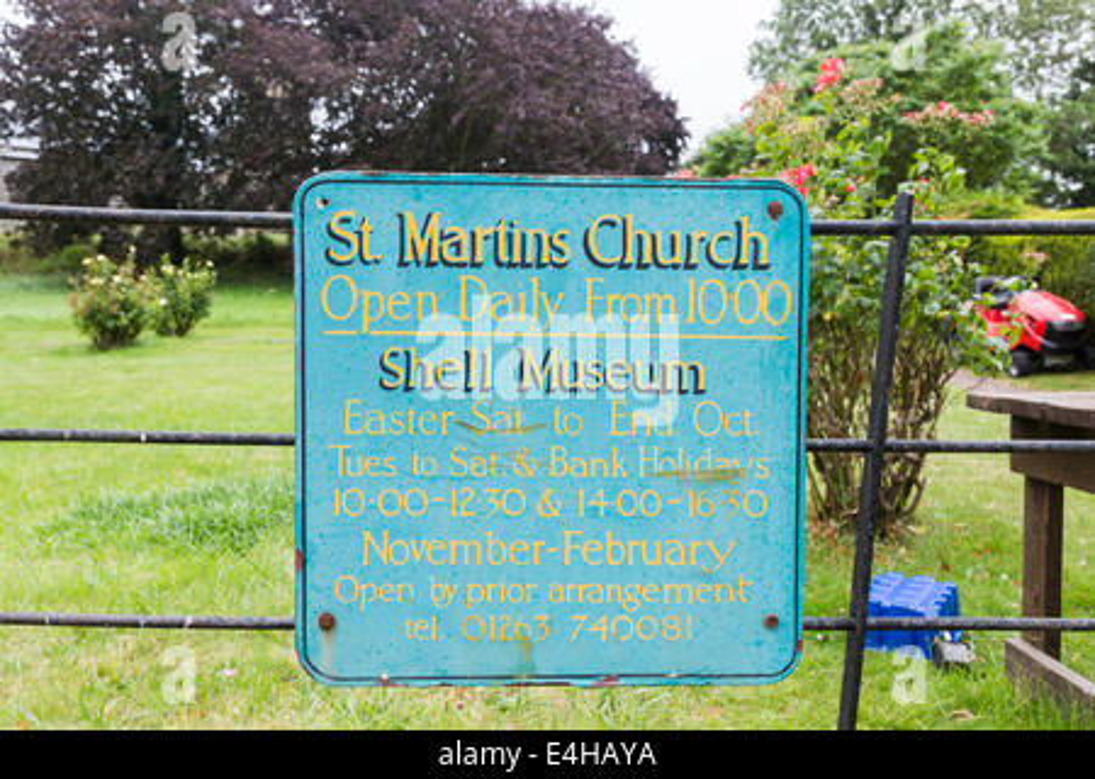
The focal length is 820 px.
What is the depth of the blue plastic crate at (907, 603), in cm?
241.4
